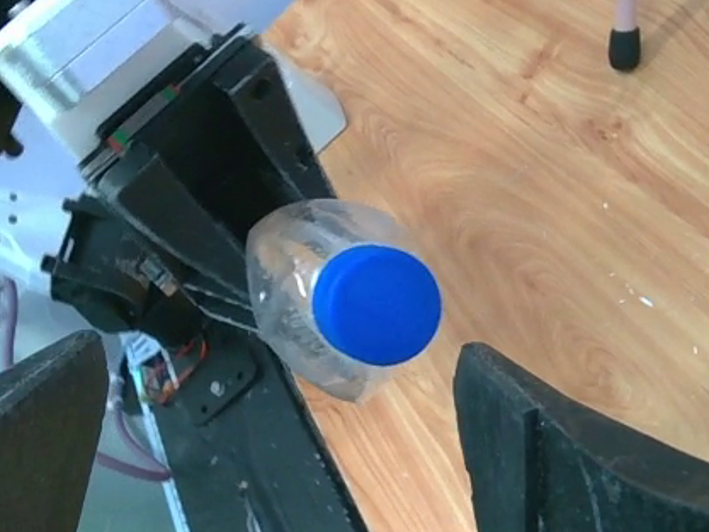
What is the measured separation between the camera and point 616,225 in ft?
1.459

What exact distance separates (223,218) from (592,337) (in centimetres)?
23.8

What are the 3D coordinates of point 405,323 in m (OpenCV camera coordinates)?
(0.012, 0.014, 0.180)

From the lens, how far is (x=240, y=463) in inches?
20.66

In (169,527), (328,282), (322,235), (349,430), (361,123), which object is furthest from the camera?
(361,123)

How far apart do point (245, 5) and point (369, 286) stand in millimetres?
672

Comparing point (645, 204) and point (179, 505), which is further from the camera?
point (179, 505)

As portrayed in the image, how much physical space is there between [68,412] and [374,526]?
35.4 centimetres

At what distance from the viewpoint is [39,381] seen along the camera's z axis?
0.113 m

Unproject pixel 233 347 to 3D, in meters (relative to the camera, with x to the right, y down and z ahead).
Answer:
(-0.096, 0.065, 0.574)

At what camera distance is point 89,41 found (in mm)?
190

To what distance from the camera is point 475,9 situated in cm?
60.1

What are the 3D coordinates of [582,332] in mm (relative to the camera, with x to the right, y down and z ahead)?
(129, 38, 427)

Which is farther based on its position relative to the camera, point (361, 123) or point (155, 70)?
point (361, 123)

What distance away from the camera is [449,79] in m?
0.582

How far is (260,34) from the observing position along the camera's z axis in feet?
2.549

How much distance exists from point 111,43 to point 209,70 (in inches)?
2.19

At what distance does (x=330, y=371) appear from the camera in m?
0.214

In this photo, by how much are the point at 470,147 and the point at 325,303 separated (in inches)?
15.05

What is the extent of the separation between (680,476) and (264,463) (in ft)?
1.514

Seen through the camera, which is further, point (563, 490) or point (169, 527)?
point (169, 527)

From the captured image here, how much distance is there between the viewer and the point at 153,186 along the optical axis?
238 mm

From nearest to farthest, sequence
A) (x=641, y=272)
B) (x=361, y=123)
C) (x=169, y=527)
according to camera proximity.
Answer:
(x=641, y=272), (x=169, y=527), (x=361, y=123)
